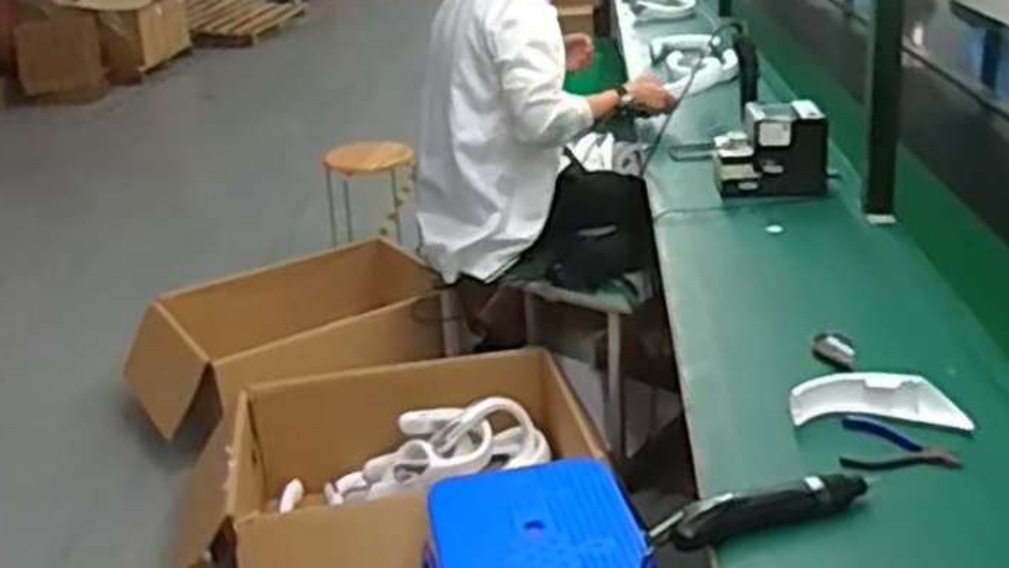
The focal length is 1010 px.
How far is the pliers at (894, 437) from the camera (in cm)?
108.3
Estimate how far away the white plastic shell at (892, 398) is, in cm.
112.5
